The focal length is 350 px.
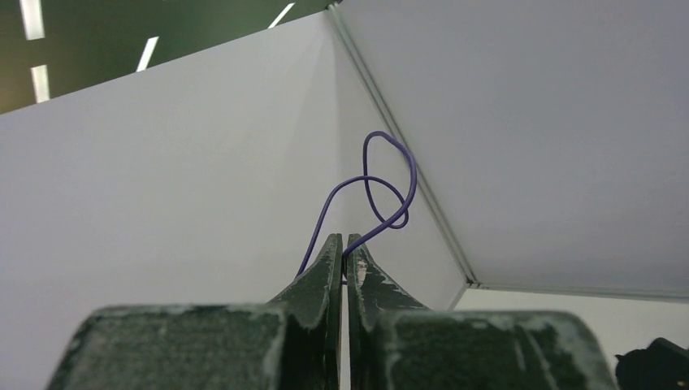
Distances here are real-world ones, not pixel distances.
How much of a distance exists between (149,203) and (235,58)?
371 millimetres

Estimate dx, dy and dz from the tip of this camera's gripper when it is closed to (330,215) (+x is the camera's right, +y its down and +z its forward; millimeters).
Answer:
(-48, 30, 730)

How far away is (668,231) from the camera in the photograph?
74.2 centimetres

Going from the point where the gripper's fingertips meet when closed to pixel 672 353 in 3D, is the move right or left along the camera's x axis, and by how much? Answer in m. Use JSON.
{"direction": "right", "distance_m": 0.290}

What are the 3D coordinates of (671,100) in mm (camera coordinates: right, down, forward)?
(582, -174, 629)

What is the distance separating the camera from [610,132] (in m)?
0.71

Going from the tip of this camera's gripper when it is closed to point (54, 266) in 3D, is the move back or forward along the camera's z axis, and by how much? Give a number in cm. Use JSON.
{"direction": "forward", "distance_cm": 38.4}

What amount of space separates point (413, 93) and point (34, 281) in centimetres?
88.0

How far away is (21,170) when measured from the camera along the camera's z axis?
516mm

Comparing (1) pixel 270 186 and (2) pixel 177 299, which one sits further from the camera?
(1) pixel 270 186

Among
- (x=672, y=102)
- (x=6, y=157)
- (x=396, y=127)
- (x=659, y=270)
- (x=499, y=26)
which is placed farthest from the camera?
(x=396, y=127)

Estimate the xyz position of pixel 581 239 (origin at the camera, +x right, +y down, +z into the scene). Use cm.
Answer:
(57.9, 10.8, 87.1)

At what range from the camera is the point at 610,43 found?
0.64 m

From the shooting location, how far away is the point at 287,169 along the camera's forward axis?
82.2cm

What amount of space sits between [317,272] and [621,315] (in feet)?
3.03

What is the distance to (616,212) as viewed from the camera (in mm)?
788

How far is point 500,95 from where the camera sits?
2.676 ft

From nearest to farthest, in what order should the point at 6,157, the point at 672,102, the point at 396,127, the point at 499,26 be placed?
the point at 6,157 → the point at 672,102 → the point at 499,26 → the point at 396,127

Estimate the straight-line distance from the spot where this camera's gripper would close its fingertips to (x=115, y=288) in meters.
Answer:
0.60

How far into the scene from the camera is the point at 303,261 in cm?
80.8

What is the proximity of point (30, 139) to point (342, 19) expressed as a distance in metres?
0.77

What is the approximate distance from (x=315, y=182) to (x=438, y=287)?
530mm

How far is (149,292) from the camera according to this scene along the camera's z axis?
613 millimetres

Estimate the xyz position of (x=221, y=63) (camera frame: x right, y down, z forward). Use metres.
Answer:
(-0.280, -0.288, 0.758)

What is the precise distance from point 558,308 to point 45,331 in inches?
40.69

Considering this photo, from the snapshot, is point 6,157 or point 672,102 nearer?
point 6,157

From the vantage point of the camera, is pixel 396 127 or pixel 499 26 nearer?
pixel 499 26
